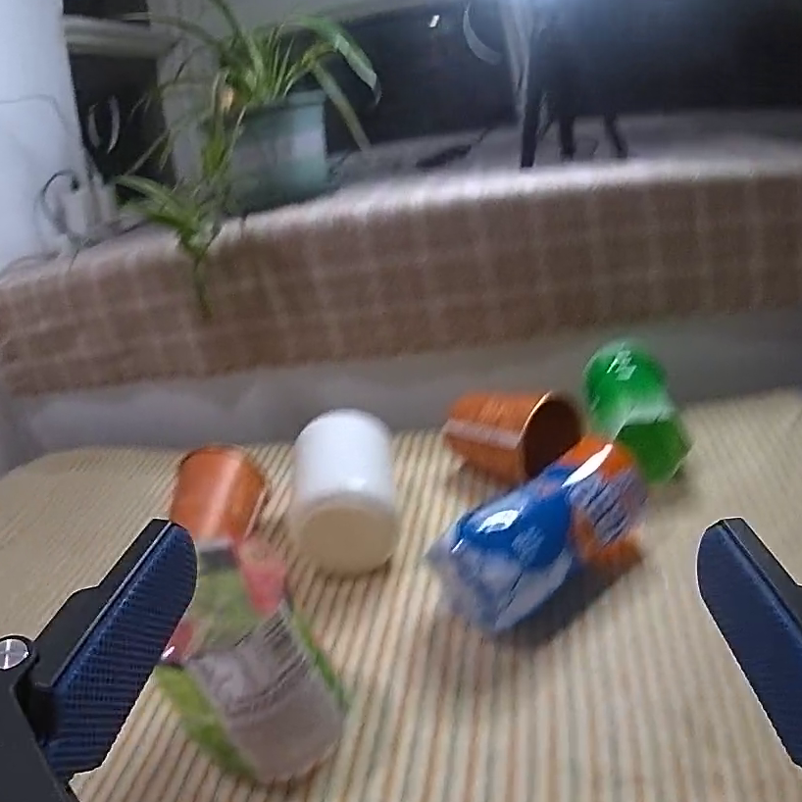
Question: How wide is the white jar from the gripper's point of view? No need to be exact.
Answer: around 6 cm

Question: How wide is the green cup near (625,380) from the gripper's point of view? No need to be exact.
Answer: around 6 cm

Question: Looking at this photo, what's the depth of the orange cup near (222,491)? No need to be exact.
Answer: around 37 cm

Question: Which is farther away in this picture, the white jar or the striped cloth near (581,792)?
Answer: the white jar

Question: Estimate the distance that separates the orange cup near (222,491) and the striped cloth near (581,792). No need to be exact.
Answer: around 29 cm

